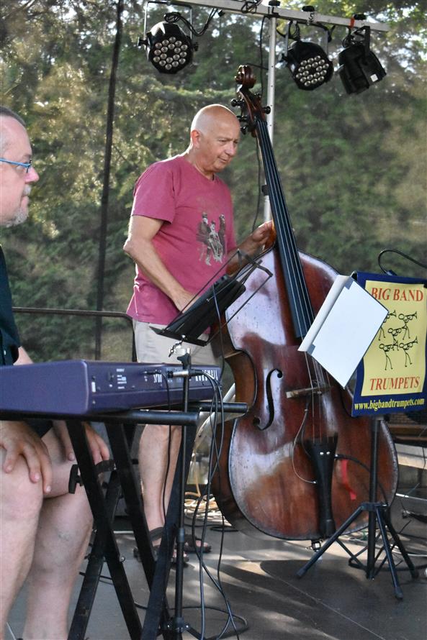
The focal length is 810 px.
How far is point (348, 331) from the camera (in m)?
2.348
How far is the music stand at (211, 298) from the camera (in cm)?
190.1
